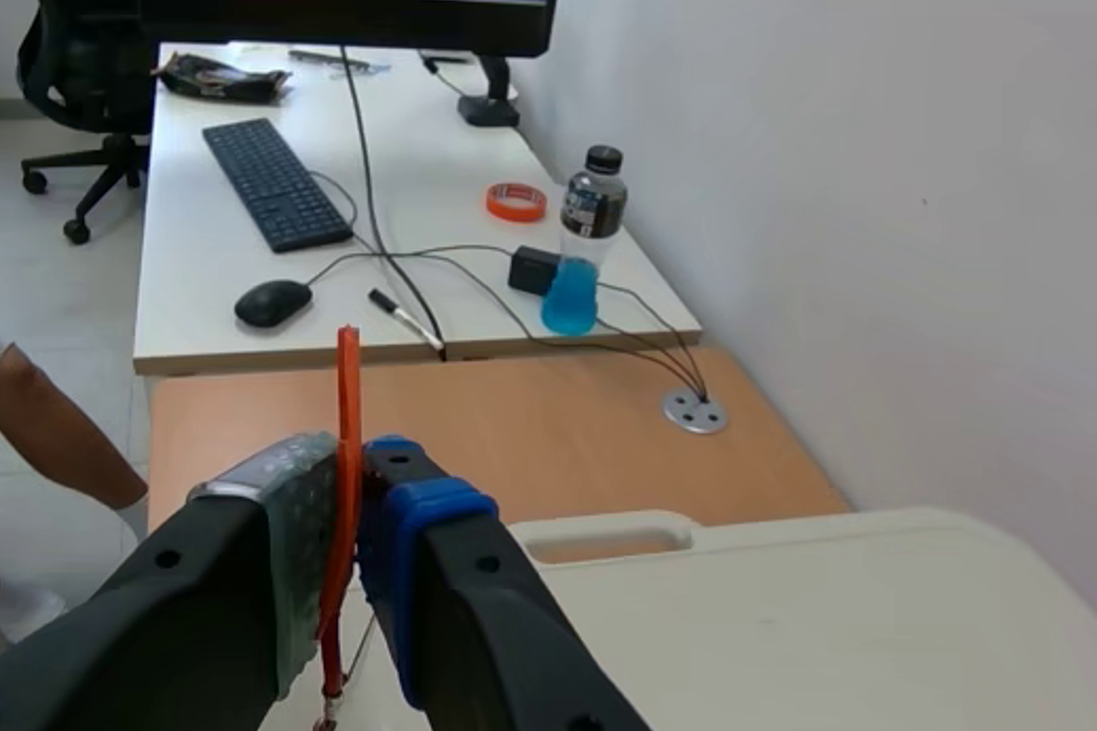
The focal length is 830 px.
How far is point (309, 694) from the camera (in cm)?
39.8
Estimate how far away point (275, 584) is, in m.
0.105
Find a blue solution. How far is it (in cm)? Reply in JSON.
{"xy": [573, 296], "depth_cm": 98.4}
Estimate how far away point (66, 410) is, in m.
1.285
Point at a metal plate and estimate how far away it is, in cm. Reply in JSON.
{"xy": [685, 410], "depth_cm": 92.5}
